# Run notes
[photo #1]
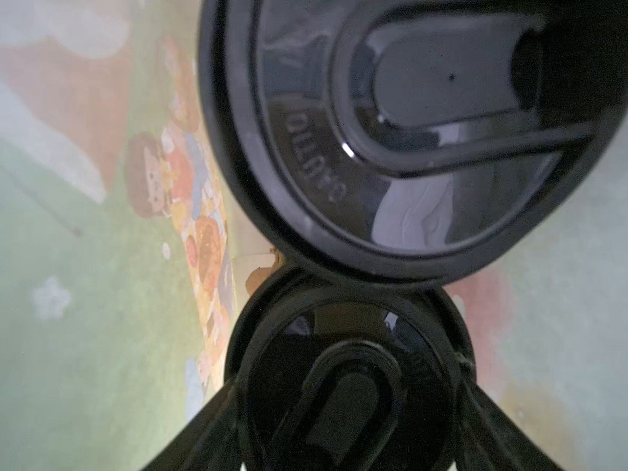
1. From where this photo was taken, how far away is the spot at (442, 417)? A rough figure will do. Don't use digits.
Seventy millimetres.
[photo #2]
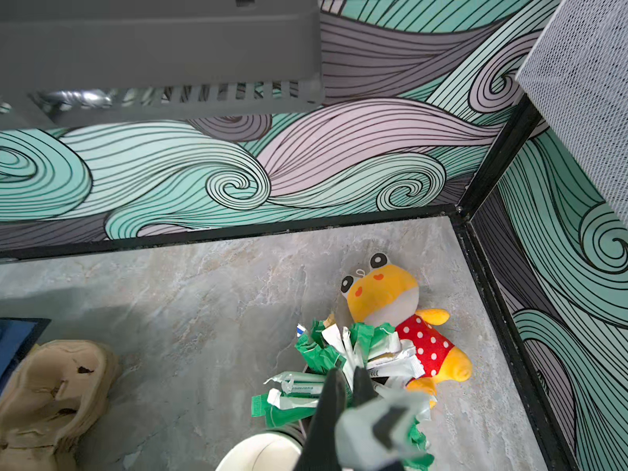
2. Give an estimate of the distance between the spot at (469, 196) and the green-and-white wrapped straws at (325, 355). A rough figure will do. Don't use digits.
Four hundred sixty-nine millimetres.
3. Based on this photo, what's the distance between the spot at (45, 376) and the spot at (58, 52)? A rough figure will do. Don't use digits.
Four hundred nine millimetres.
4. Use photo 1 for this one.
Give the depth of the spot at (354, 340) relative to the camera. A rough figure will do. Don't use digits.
Seventy-nine millimetres.
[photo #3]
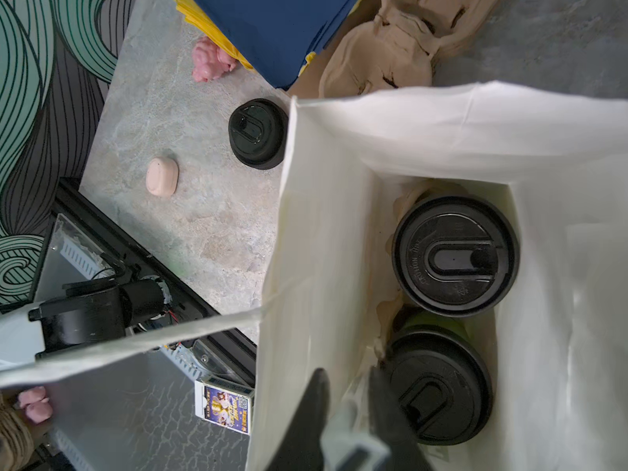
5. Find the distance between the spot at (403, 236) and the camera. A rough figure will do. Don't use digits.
One hundred ninety-two millimetres.
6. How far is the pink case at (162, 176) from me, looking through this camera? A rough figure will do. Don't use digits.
Four hundred forty-eight millimetres.
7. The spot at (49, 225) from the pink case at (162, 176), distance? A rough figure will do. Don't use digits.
Three hundred forty-three millimetres.
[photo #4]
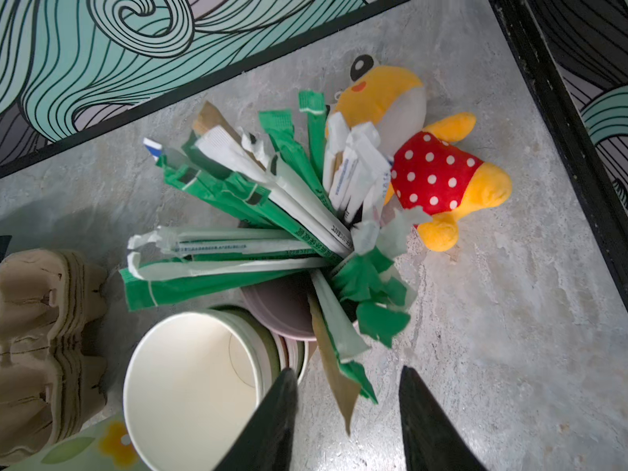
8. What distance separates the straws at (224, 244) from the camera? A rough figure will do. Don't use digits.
One hundred sixty-two millimetres.
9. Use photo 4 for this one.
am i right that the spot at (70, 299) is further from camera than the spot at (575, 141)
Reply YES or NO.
YES.
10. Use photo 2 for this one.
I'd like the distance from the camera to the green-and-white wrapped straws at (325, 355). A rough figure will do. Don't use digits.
Two hundred thirty-nine millimetres.
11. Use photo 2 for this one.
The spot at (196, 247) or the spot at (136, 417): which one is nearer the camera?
The spot at (136, 417).
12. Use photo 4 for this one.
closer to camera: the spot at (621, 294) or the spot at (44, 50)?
The spot at (621, 294).
